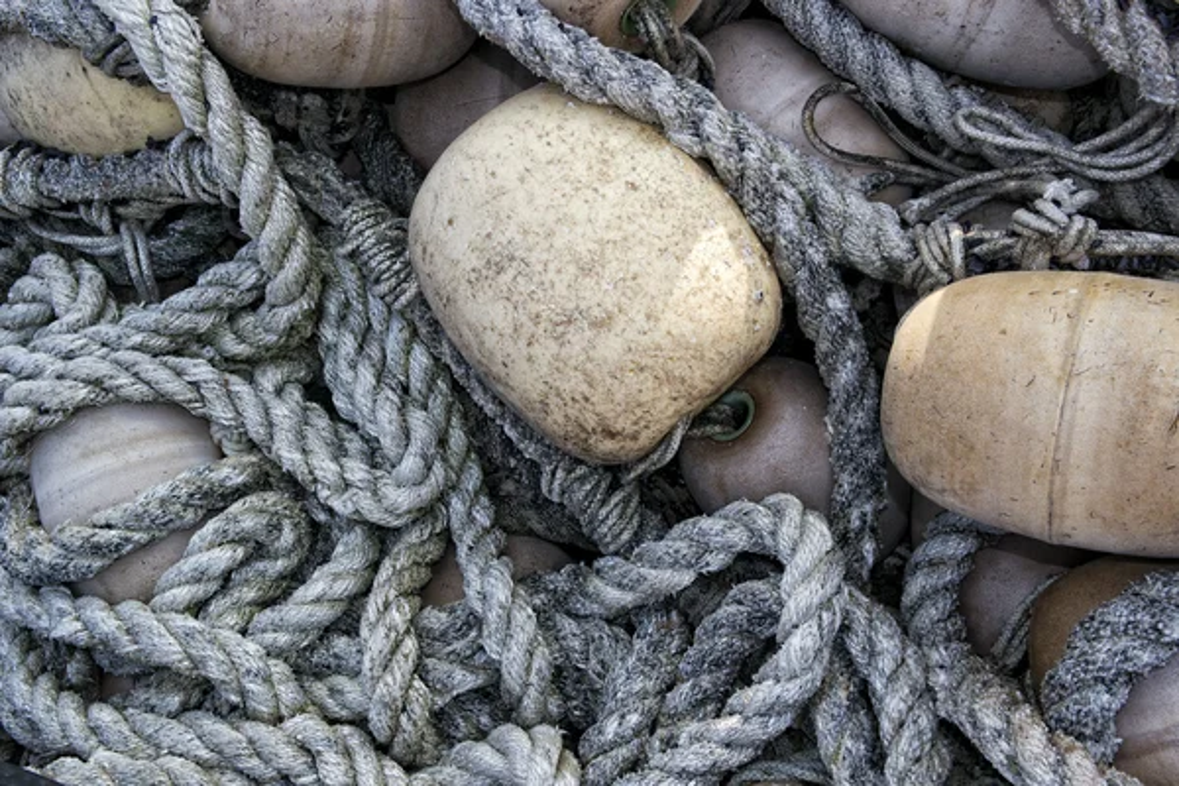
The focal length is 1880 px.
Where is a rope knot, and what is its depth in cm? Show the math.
Location: (1056, 228)
Edge pixels: (1022, 268), (1085, 191)
Size in the image = √((1085 − 1022)² + (268 − 191)²) = 99 px
Real size ≈ 5.4 cm
Distance from the camera = focal length × real size / size in the image = 1880 × 5.4 / 99 = 102.5 cm
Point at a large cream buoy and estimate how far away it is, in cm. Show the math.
Location: (590, 274)
Edge pixels: (452, 144), (720, 392)
Size in the image = √((720 − 452)² + (392 − 144)²) = 365 px
Real size ≈ 19.6 cm
Distance from the camera = focal length × real size / size in the image = 1880 × 19.6 / 365 = 101.0 cm
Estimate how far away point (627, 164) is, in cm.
101.9
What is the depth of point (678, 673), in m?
1.034
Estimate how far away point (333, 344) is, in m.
1.116
